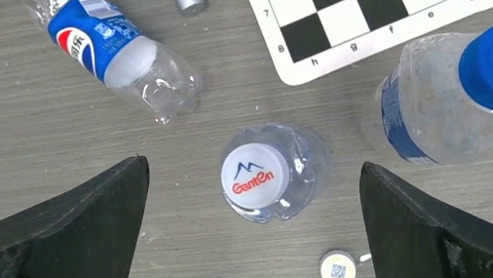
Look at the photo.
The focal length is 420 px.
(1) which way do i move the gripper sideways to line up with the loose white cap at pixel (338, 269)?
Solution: right
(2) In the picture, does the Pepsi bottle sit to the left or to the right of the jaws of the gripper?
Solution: left
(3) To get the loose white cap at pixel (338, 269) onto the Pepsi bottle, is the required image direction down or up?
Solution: up
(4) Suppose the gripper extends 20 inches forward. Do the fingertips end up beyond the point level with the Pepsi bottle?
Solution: yes
